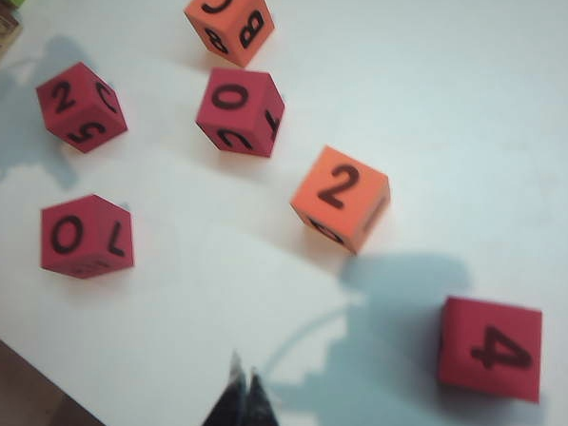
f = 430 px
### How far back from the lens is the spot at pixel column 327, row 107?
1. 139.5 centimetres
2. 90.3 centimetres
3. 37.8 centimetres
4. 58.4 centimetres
3

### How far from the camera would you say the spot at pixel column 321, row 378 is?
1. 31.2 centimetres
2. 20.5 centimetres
1

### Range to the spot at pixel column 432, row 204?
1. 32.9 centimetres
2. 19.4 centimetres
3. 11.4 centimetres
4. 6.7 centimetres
1

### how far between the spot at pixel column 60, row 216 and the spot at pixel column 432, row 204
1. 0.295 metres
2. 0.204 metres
1

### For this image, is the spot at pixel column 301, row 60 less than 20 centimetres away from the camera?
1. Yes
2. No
2

